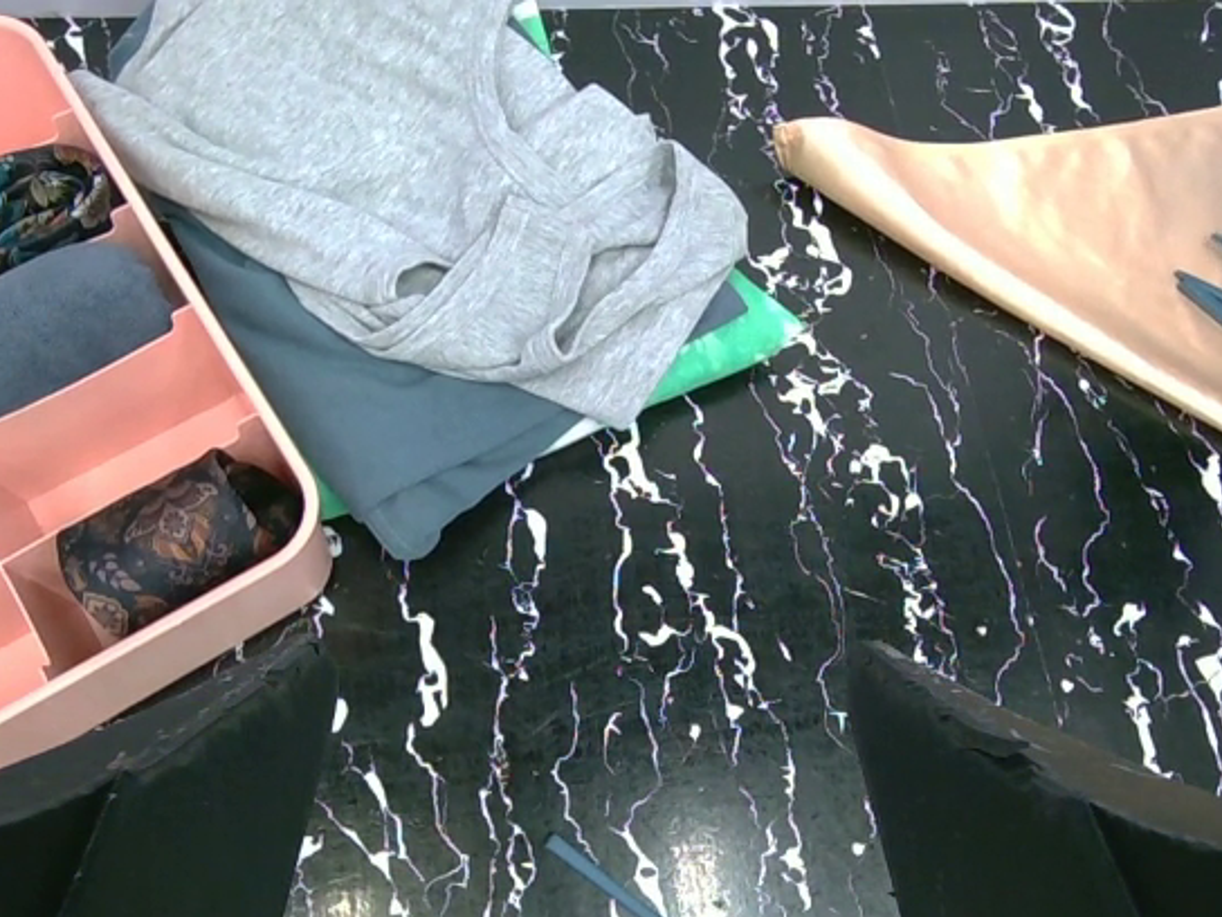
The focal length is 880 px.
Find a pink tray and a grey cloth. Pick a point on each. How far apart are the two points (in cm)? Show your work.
Pink tray: at (3, 673), depth ≈ 38.1 cm
Grey cloth: at (81, 304), depth ≈ 35.4 cm
Gap in the image plane ≈ 16.3 cm
Depth gap = 38.1 - 35.4 = 2.7 cm
Distance = sqrt(gap in the image plane^2 + depth gap^2) = sqrt(16.3^2 + 2.7^2) = 16.5 cm
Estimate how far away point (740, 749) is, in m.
0.407
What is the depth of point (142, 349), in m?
0.365
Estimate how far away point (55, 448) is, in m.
0.382
